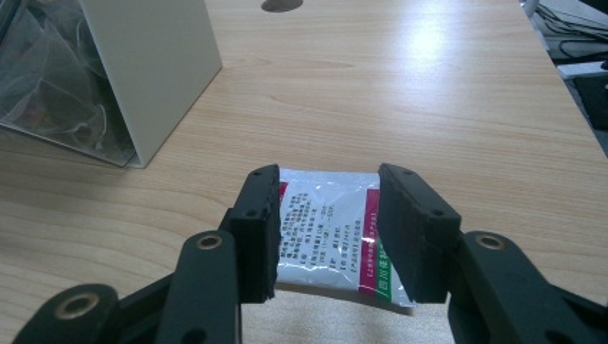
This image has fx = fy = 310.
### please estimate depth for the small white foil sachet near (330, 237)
About 15 cm.

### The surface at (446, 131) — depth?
It's 20 cm away.

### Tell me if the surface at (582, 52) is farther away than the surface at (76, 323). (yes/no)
Yes.

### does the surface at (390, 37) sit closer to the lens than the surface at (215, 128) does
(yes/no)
No.

